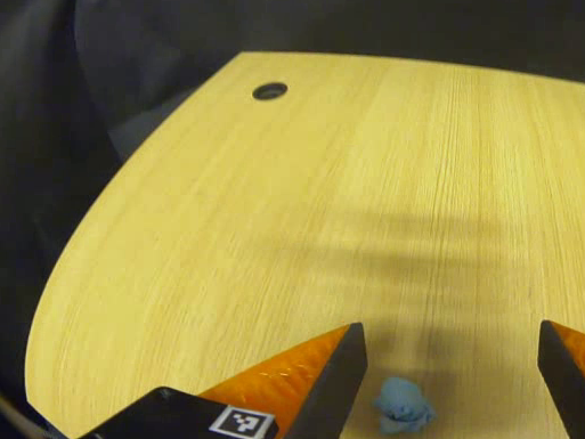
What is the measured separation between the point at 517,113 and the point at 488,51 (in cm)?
13.3

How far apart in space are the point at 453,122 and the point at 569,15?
252 mm

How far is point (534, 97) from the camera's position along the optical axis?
383 mm

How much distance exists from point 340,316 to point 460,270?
10.2 cm

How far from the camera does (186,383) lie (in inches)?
9.84

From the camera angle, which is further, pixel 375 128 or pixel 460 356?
pixel 375 128

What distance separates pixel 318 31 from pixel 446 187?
0.35m

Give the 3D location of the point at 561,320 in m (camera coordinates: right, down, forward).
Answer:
(0.188, 0.096, 0.209)

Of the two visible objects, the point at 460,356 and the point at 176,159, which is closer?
the point at 460,356

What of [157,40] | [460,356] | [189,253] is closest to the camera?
[460,356]

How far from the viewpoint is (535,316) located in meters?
0.22

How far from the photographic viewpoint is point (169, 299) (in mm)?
300

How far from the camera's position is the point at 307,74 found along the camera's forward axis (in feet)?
1.62

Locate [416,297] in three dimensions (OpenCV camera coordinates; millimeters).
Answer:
(88, 67, 257)

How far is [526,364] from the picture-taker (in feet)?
0.65

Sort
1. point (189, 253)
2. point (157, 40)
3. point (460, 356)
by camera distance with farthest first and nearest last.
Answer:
1. point (157, 40)
2. point (189, 253)
3. point (460, 356)

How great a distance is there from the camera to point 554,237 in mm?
253

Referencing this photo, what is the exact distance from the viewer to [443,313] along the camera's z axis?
24.3cm

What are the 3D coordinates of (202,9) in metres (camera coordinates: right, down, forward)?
(-0.189, -0.361, 0.502)

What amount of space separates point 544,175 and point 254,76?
1.406 feet

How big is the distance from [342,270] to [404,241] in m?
0.06

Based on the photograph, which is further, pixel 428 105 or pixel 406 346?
pixel 428 105

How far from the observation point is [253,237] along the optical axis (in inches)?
12.79
